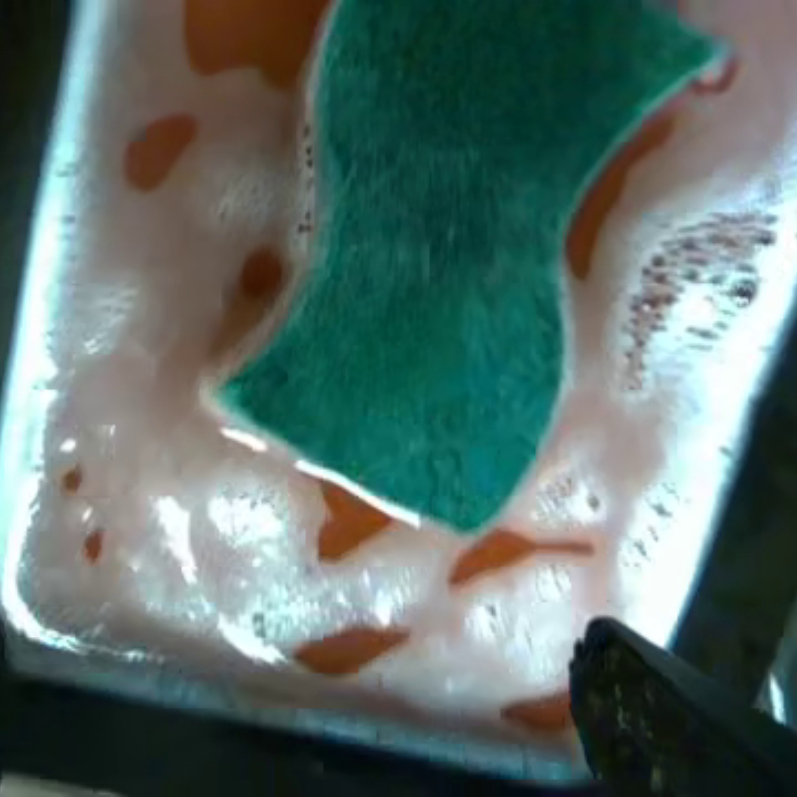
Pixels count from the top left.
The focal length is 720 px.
TCP to the green sponge seen at 468,244 along tool axis: 2.9 inches
finger alignment to the green sponge seen at 468,244: right 1.4 inches and up 1.4 inches
